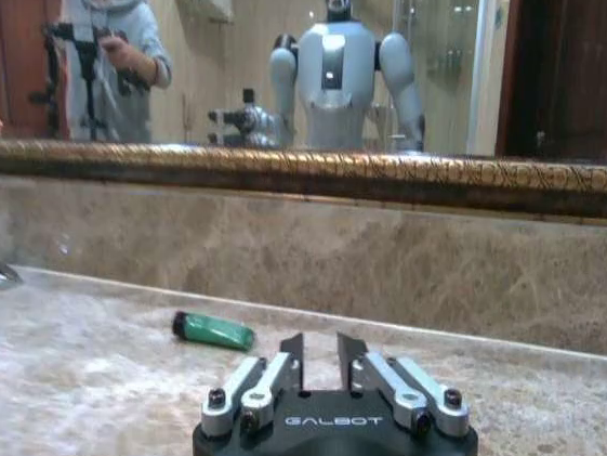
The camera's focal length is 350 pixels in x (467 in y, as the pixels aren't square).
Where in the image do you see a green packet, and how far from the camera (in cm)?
(x=212, y=331), 43.0 centimetres
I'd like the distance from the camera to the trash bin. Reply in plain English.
I can't spot any trash bin.
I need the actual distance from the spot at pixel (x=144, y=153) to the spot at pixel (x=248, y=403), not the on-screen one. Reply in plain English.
It comes to 49.2 centimetres.
